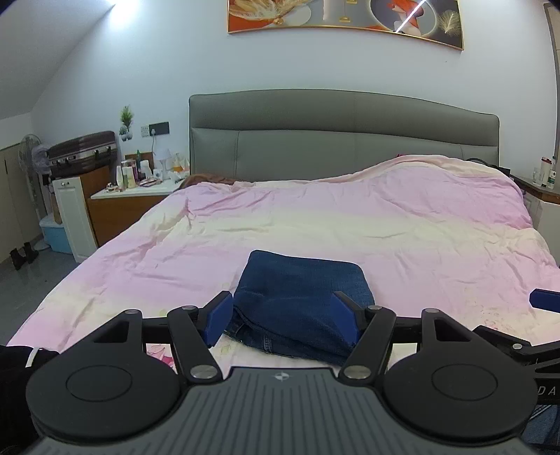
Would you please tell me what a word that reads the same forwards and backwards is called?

It is called a palindrome.

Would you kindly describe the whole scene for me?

The photo shows a bedroom with a large bed covered in pale pink and cream bedding, with a dark blue folded garment lying on it. A grey padded headboard stands against a light wall with a picture above it, and there is furniture with assorted items on either side. Black gripper parts are visible in the foreground.

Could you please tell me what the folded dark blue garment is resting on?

On the bed

How far away from the viewer does the pink bedcover seen at (315, 224) sit?

827 millimeters

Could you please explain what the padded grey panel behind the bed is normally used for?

It is a headboard, normally used to support a person's back or head when sitting up in bed.

